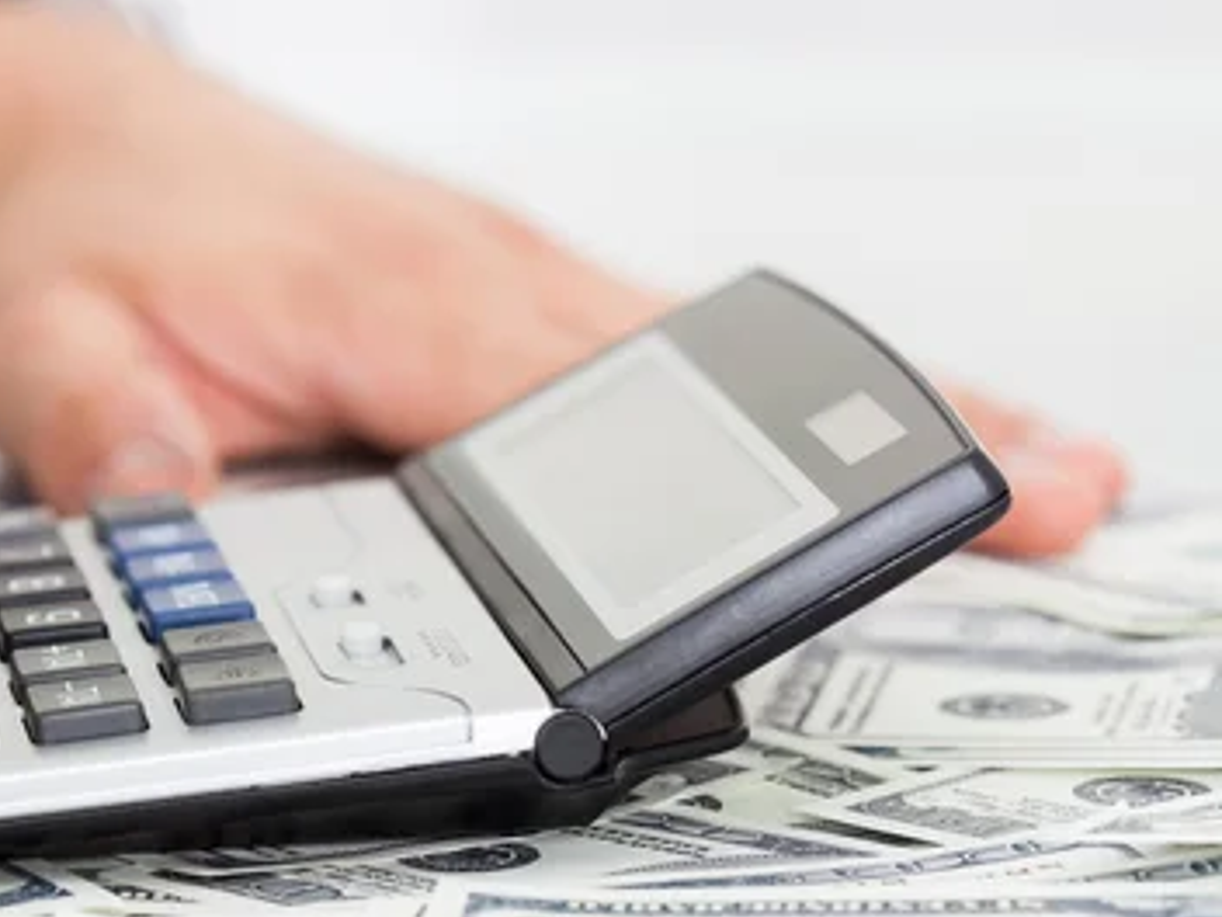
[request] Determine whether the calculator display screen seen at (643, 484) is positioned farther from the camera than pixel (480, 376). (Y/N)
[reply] N
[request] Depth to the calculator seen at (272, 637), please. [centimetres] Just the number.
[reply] 45.8
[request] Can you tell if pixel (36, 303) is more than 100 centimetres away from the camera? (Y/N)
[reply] N
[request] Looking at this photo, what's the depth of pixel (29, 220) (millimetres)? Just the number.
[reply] 640
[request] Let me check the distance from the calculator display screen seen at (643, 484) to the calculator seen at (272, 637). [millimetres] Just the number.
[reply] 48
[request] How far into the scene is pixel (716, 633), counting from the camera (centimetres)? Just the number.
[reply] 43.9
